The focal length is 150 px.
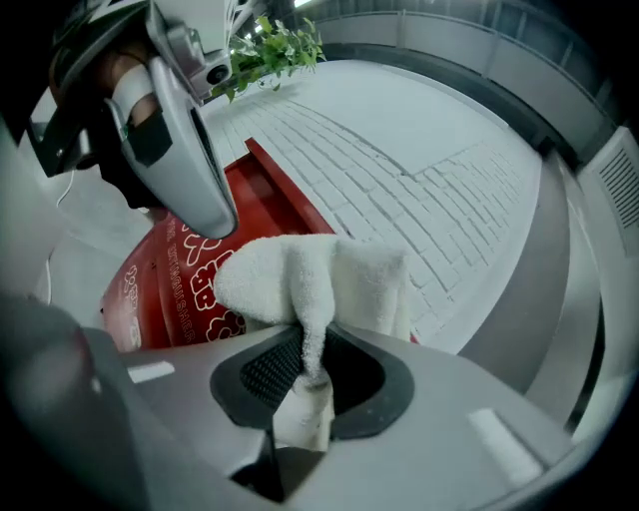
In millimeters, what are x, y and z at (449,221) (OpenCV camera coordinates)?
(410, -90, 380)

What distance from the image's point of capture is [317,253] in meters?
0.12

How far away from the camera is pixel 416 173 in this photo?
453 mm

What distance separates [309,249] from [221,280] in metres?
0.07

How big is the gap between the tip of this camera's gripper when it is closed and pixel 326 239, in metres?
0.06

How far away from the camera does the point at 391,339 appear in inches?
2.81

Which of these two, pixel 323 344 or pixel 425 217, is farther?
pixel 425 217

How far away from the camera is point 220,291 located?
10.4 centimetres

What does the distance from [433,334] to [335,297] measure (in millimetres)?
359

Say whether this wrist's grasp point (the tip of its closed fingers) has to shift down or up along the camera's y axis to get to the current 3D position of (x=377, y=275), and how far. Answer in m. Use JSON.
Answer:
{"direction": "up", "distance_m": 0.034}

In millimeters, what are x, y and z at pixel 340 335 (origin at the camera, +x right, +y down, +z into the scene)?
(13, 52, 82)

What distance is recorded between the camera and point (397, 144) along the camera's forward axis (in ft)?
1.70

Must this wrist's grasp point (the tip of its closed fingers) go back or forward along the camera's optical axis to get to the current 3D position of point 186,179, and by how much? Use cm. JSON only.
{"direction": "back", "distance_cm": 5.2}

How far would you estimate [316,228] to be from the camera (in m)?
0.14

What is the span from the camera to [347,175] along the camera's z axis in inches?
19.03

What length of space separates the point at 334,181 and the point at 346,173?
57 millimetres

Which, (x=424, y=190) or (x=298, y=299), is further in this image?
(x=424, y=190)

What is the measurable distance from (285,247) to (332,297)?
54 mm

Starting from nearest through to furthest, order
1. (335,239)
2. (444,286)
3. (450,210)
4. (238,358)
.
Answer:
(238,358), (335,239), (444,286), (450,210)

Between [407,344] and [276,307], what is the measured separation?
90 millimetres

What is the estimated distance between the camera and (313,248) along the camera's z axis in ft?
0.38

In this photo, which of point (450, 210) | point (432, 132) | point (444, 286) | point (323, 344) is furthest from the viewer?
point (432, 132)

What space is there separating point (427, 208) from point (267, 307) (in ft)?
1.69

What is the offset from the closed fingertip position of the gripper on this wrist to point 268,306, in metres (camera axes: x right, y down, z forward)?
(-0.032, -0.009, 0.001)

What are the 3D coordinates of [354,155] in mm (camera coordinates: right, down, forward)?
(139, -366, 517)

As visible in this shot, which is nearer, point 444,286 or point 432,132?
point 444,286

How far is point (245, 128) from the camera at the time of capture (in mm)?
758
